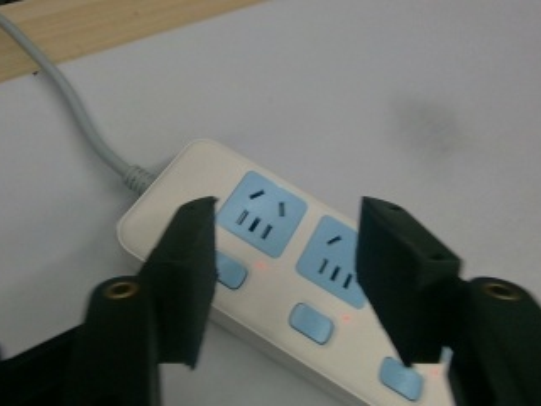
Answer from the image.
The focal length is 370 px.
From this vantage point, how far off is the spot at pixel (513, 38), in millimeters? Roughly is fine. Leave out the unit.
339
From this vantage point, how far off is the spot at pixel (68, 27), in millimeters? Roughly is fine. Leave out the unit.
244
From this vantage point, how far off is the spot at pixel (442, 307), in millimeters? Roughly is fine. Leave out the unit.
75
